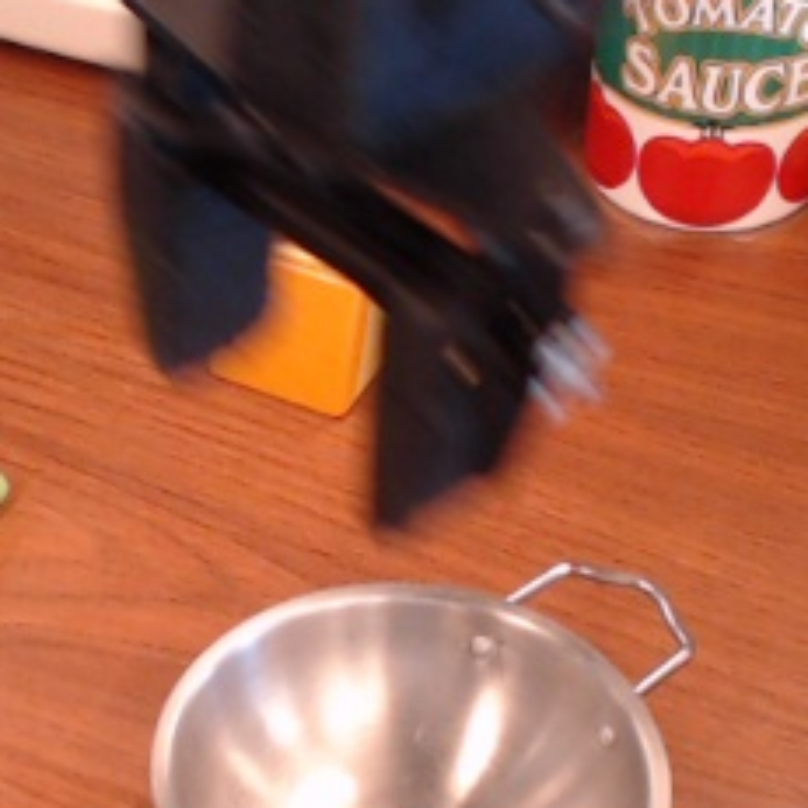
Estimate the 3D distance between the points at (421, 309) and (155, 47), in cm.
7.7
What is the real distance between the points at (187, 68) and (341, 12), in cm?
5.5
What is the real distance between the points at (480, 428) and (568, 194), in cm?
4.8
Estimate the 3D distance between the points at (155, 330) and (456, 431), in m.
0.075
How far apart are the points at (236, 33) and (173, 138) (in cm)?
3.0
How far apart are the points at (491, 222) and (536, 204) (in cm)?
0.7
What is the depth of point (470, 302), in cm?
29.7
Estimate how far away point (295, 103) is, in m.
0.304
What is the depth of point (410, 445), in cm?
31.5
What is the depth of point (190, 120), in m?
0.338
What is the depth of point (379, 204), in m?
0.321
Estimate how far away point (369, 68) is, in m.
0.292
